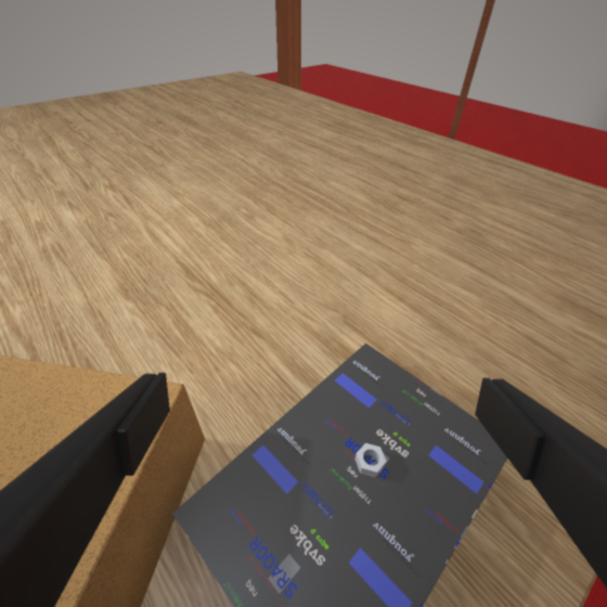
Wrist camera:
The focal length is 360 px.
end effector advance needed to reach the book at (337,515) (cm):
5
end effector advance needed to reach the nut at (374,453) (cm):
8
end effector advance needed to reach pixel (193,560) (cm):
5
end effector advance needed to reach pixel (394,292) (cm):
26
